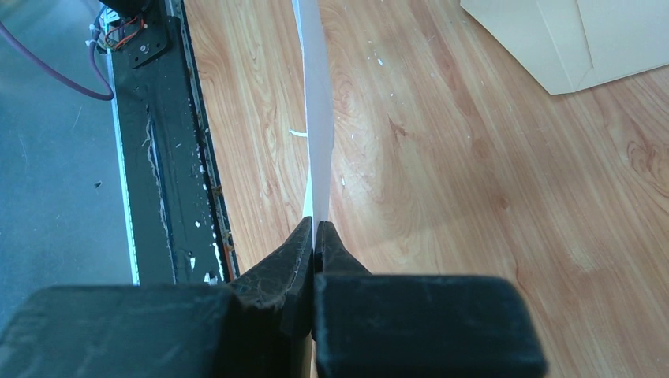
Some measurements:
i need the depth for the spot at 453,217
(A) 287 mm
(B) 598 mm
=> (A) 287 mm
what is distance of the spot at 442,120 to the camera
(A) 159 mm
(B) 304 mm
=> (B) 304 mm
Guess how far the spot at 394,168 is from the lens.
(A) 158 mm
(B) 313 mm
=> (B) 313 mm
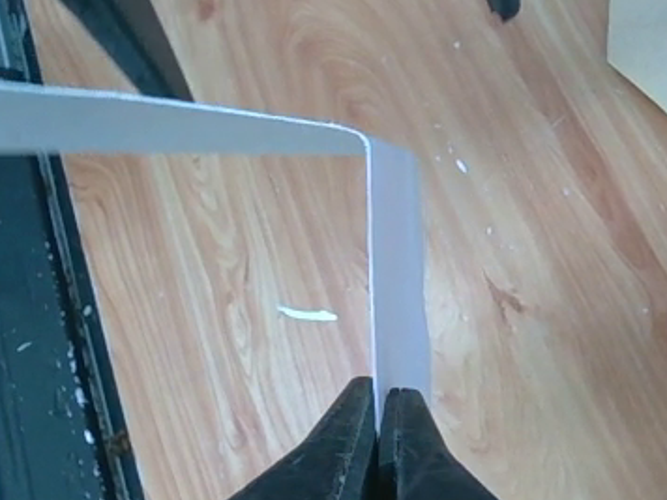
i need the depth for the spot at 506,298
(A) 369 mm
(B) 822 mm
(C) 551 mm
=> (A) 369 mm
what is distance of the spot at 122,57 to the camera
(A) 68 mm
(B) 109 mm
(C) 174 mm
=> (C) 174 mm
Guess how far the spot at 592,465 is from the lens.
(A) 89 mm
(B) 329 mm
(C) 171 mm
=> (B) 329 mm
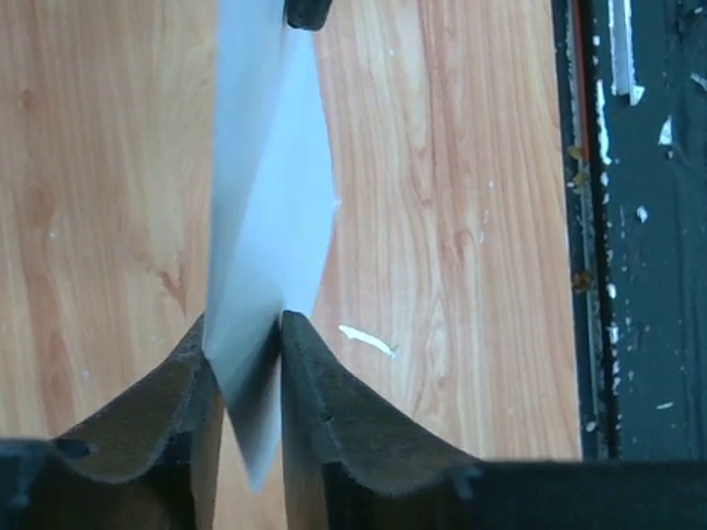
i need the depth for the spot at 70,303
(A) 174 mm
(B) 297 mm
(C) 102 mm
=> (B) 297 mm
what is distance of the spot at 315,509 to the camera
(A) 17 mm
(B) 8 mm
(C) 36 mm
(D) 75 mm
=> (D) 75 mm
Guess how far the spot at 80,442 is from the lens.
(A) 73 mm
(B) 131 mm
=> (A) 73 mm
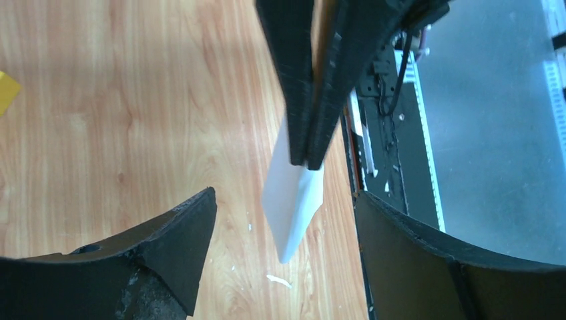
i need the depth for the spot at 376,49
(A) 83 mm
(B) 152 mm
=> (A) 83 mm
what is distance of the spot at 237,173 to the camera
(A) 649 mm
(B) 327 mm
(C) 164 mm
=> (B) 327 mm
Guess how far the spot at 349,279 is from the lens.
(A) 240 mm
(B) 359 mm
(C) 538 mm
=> (B) 359 mm
